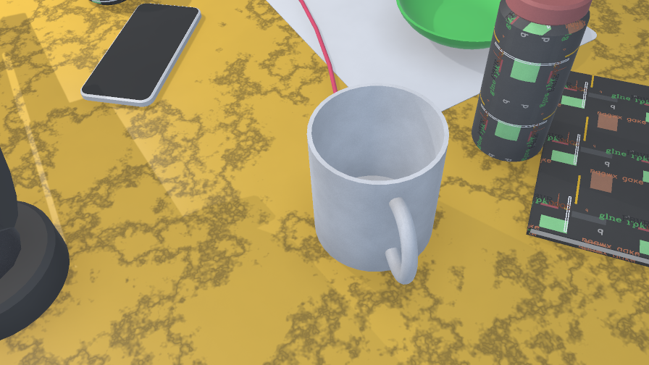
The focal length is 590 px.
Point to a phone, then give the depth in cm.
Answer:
[142,55], 58.8 cm

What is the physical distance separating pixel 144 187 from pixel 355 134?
18.4cm

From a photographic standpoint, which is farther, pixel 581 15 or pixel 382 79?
pixel 382 79

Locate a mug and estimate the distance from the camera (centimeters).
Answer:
[377,150], 45.9 centimeters

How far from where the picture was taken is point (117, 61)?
0.582 metres

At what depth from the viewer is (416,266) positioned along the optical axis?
1.182 feet

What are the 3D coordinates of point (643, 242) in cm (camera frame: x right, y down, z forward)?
(23.2, 4.3, 42.5)

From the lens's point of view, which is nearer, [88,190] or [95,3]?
[88,190]

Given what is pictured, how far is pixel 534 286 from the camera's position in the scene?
41.7 cm

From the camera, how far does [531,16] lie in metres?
0.383

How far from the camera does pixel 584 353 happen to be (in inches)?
15.12

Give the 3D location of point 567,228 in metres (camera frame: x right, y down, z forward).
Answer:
(0.181, 0.034, 0.435)

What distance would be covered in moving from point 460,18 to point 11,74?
462 mm

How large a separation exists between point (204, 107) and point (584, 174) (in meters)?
0.336

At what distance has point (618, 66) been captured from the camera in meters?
0.562

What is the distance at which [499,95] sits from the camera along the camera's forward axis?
0.440 metres

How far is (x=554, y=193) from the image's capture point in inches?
17.95

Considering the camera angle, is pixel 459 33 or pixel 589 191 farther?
pixel 459 33

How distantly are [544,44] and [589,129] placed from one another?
0.459 feet
